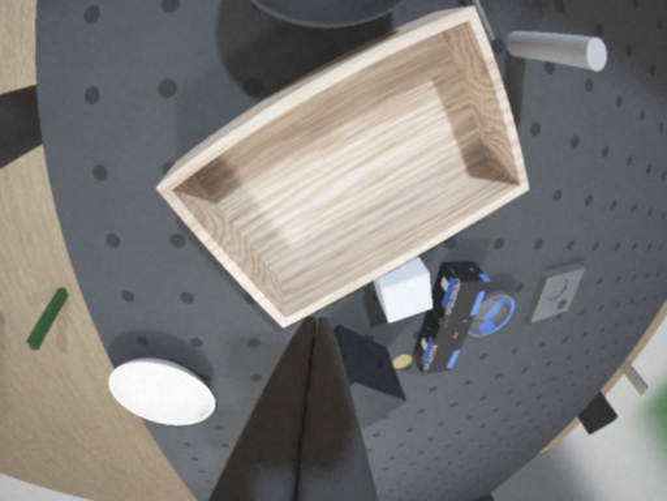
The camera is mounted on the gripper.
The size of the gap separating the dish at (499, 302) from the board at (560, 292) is 5 cm.
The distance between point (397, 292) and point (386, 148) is 11 cm.
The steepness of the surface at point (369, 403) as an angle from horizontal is 0 degrees.
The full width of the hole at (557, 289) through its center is 4 cm.
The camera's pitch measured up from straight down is 34 degrees.
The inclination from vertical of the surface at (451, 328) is 90 degrees.
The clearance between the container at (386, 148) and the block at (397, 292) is 2 cm.
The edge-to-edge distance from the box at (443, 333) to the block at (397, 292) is 2 cm.
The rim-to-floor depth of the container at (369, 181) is 4 cm.
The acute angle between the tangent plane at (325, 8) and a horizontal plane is 50 degrees.
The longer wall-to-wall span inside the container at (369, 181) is 20 cm.
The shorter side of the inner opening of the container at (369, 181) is 12 cm.
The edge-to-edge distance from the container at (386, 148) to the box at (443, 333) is 7 cm.
